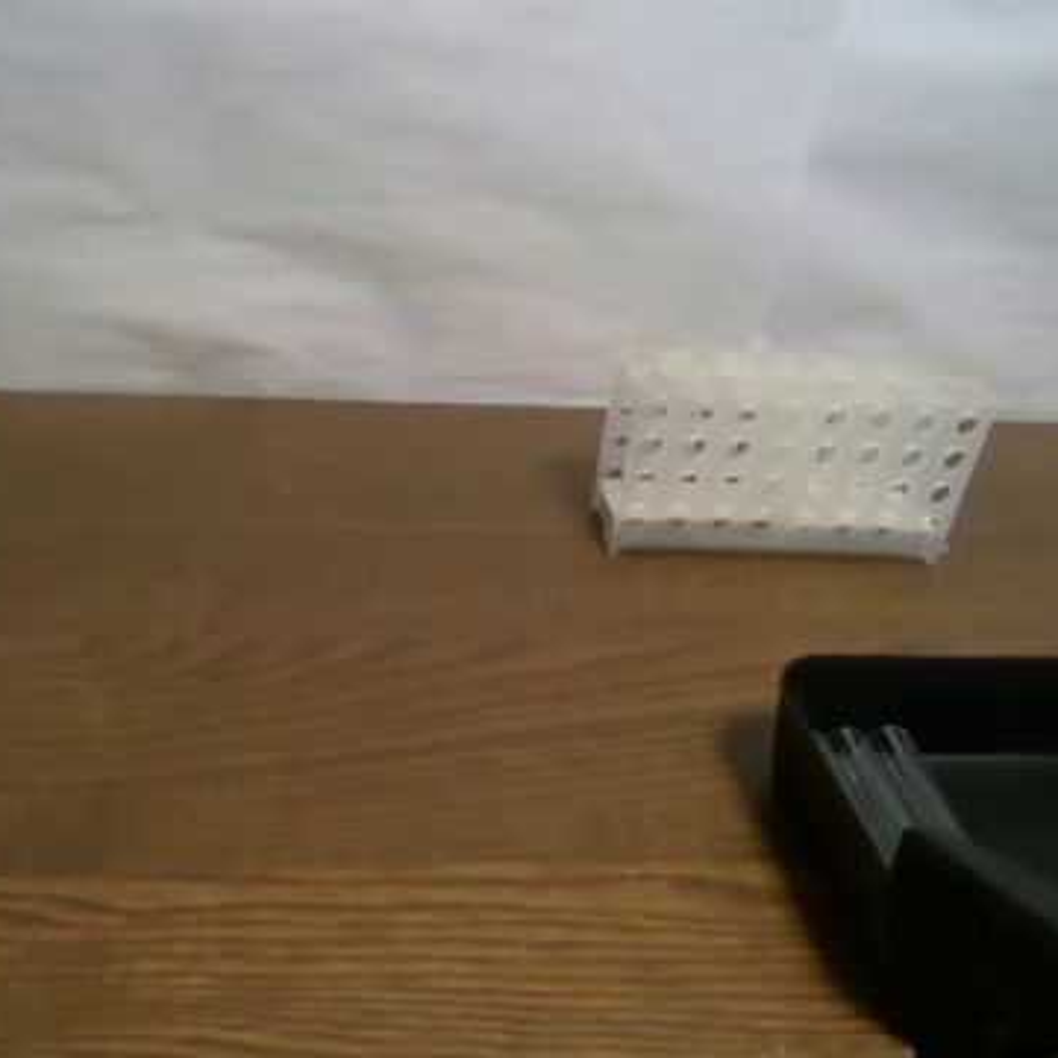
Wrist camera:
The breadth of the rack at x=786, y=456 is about 100 mm.
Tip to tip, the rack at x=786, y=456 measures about 187 mm.
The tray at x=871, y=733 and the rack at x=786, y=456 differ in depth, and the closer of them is the tray.
